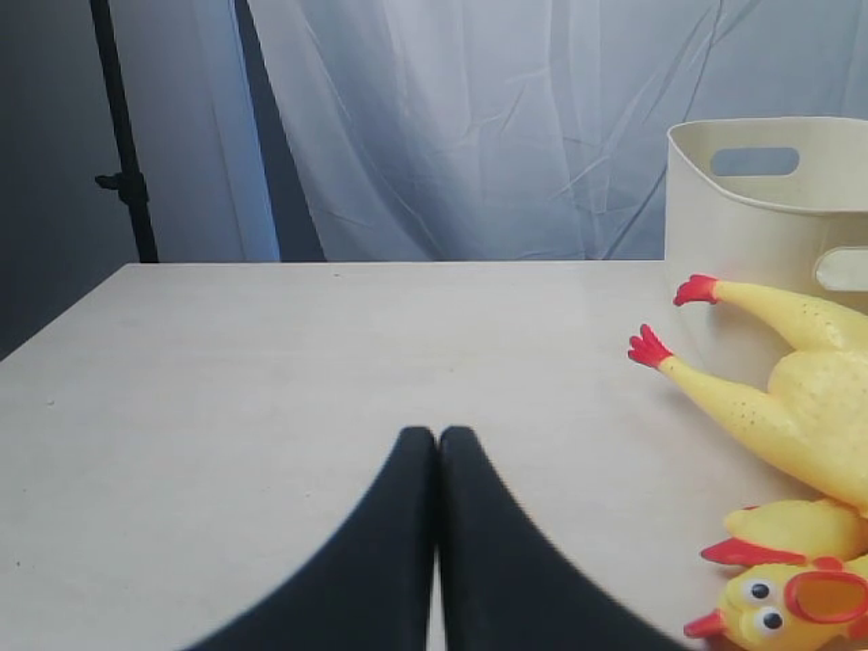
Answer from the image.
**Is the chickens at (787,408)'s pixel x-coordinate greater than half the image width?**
Yes.

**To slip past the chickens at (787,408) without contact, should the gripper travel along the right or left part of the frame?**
Left.

